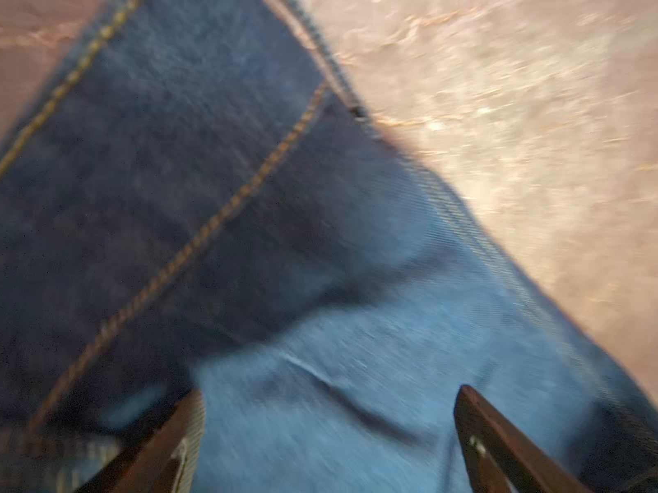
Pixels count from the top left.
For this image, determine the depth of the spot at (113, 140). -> It's 98 millimeters away.
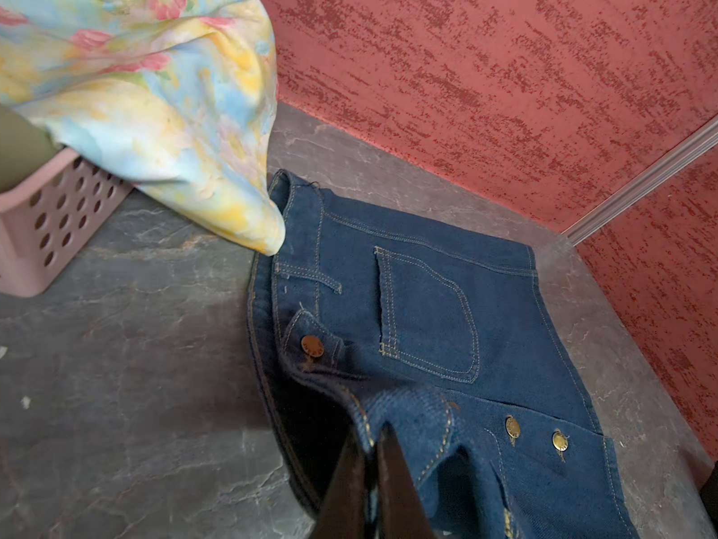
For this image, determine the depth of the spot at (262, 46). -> It's 302 millimeters away.
